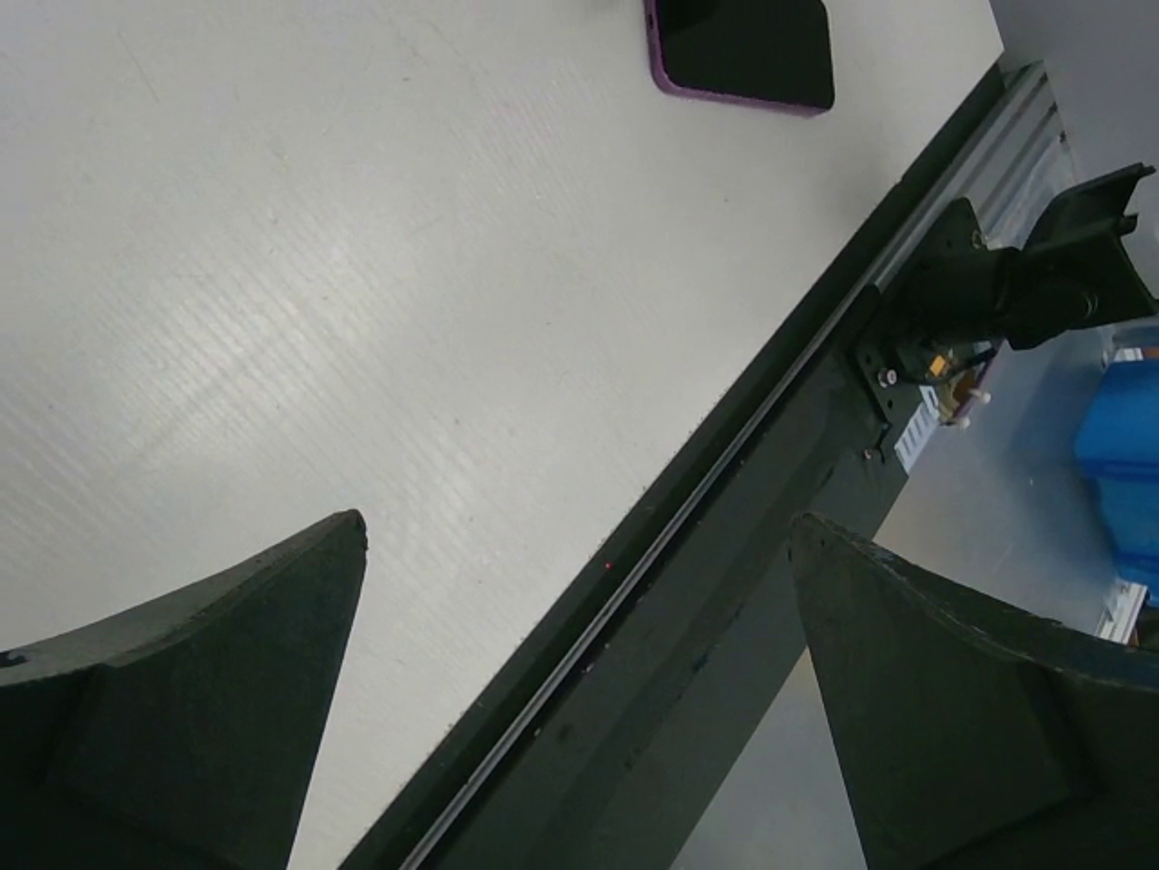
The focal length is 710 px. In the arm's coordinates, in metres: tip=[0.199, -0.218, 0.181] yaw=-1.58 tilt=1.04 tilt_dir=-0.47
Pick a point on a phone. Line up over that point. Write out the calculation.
Phone: pixel (750, 53)
Going straight down, the gripper lands at: (329, 490)
Gap right in the image ≈ 0.237 m
Gap up in the image ≈ 0.245 m
Image right, in the arm's axes = (cos(yaw), sin(yaw)) = (cos(-1.58), sin(-1.58)) = (-0.009, -1.000)
Image up, in the arm's axes = (-sin(yaw), cos(yaw)) = (1.000, -0.009)
Move = gap right × image right + gap up × image up = 0.237 × (-0.009, -1.000) + 0.245 × (1.000, -0.009) = (0.243, -0.239) m
New position = tip + move = (0.199, -0.218) + (0.243, -0.239) = (0.442, -0.457) m
Distance to move = √(0.243² + (-0.239)²) = 0.341 m
Lined up already (within 0.02 m)? 0.341 ≥ 0.02, so no
